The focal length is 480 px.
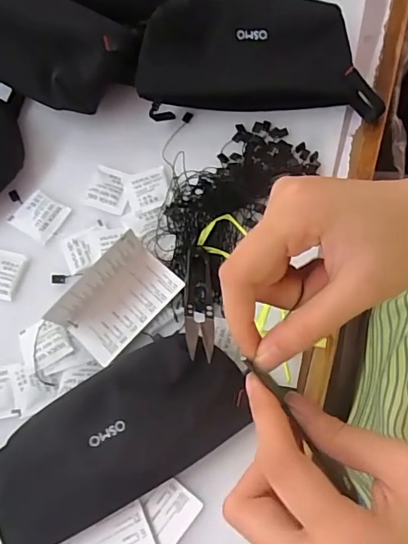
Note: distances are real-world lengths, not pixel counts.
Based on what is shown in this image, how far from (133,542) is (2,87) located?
400 mm

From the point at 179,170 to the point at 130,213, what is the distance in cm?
5.6

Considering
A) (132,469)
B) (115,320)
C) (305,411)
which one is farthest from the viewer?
(115,320)

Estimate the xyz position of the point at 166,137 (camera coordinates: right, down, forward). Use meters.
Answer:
(-0.033, -0.125, 0.448)

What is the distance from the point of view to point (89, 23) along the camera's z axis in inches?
16.06

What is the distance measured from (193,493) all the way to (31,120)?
0.36 metres

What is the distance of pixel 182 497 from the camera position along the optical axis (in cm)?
34.4

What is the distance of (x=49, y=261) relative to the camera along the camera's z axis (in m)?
0.42

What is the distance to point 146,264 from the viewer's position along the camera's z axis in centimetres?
40.3

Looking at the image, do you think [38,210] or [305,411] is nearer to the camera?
[305,411]

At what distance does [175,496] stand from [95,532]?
0.196ft

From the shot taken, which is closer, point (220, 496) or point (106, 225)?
point (220, 496)

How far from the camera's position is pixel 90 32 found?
0.41 m

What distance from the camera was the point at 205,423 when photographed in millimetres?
340

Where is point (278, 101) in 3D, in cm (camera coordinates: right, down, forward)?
(7.0, -15.7, 43.0)

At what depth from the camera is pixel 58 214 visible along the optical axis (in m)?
0.43

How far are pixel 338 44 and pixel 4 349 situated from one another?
38.2cm

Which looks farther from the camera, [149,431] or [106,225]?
[106,225]

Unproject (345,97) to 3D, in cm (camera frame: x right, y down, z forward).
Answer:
(13.0, -16.0, 42.2)

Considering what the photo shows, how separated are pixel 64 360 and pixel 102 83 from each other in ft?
0.79

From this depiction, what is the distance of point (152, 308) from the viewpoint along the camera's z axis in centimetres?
38.9

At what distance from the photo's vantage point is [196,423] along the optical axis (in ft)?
1.11

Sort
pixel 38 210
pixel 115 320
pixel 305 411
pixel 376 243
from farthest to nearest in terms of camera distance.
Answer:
pixel 38 210, pixel 115 320, pixel 305 411, pixel 376 243
